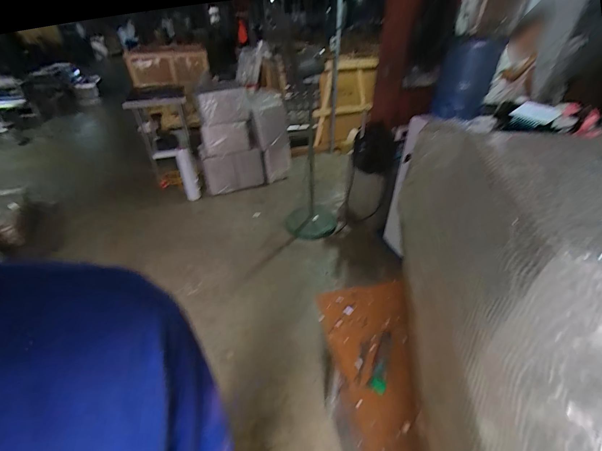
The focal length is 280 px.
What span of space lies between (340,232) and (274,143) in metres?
1.21

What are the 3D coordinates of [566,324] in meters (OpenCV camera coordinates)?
(0.250, 0.094, 0.260)

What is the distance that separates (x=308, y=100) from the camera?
247.2cm

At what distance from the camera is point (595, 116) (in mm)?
1514

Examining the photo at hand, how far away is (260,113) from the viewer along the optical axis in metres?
2.38

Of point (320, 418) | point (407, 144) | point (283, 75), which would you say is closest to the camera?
point (320, 418)

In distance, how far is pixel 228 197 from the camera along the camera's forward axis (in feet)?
8.89

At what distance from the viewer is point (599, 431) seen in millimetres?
223

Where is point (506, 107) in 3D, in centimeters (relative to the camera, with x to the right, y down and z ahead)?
(126.3, -72.5, 169.9)

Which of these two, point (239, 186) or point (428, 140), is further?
point (239, 186)

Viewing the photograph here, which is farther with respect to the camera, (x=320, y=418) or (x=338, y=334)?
(x=320, y=418)

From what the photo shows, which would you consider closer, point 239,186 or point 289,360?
point 289,360

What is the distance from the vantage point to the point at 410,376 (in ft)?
2.14

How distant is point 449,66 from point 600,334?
1350 mm

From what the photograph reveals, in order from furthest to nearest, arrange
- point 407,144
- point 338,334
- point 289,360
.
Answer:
1. point 407,144
2. point 289,360
3. point 338,334

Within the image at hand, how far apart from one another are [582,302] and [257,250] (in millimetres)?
2035

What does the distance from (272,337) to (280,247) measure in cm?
81.0

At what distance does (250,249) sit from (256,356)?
92.4 centimetres

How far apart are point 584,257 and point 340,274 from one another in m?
1.75

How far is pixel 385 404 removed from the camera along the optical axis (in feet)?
1.98

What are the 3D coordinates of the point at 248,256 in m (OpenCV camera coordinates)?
(-0.410, 0.241, 2.154)

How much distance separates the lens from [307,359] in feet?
4.47

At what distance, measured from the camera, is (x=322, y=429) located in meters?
1.15
